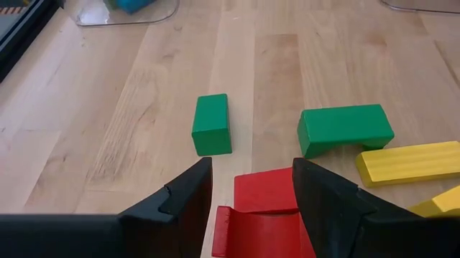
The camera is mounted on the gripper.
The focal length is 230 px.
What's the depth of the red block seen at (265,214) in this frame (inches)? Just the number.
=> 6.4
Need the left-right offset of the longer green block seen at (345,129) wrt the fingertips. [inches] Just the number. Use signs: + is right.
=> 2.9
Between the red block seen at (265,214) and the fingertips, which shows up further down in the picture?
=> the red block seen at (265,214)
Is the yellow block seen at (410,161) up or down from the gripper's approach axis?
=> down
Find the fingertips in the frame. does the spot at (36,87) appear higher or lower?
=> higher
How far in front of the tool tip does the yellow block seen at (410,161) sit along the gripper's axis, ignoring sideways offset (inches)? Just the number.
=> 2.1
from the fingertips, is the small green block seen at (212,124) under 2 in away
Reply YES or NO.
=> NO
